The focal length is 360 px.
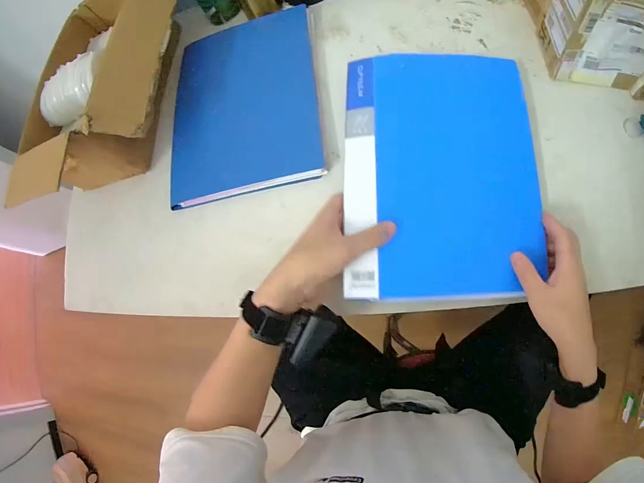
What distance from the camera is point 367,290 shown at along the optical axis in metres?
0.364

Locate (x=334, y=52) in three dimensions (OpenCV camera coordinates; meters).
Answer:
(0.011, -0.286, 0.490)

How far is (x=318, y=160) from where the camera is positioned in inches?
17.68

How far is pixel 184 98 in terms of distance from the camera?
0.520m

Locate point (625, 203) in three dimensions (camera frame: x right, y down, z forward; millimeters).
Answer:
(392, -52, 340)

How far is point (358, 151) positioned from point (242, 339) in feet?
0.798

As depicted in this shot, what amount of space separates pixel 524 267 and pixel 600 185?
178 millimetres

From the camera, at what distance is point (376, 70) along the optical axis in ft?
1.399

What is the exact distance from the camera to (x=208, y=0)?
19.58 inches

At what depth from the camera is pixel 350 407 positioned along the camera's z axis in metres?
0.527

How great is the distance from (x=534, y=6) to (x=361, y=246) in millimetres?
487

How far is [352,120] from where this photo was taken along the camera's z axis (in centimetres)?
41.3

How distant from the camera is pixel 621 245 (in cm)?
33.3

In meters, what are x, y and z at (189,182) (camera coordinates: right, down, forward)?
(-0.190, -0.082, 0.481)

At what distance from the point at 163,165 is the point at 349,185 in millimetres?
298

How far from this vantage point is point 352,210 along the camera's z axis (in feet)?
1.276
